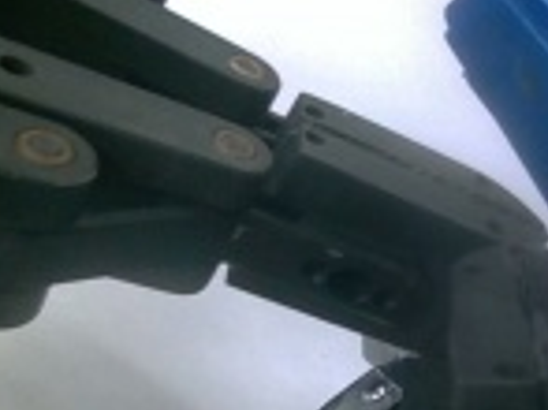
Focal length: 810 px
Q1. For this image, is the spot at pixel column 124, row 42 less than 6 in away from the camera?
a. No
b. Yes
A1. b

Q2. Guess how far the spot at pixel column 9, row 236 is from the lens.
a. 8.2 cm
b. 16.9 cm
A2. a

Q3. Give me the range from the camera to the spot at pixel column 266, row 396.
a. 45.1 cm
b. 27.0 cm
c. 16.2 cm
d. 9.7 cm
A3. c

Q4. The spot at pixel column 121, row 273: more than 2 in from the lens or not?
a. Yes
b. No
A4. a

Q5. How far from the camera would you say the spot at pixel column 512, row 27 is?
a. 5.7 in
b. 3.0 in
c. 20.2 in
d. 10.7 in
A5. b

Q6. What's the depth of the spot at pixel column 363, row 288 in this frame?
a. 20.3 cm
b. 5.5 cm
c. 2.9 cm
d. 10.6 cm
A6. d

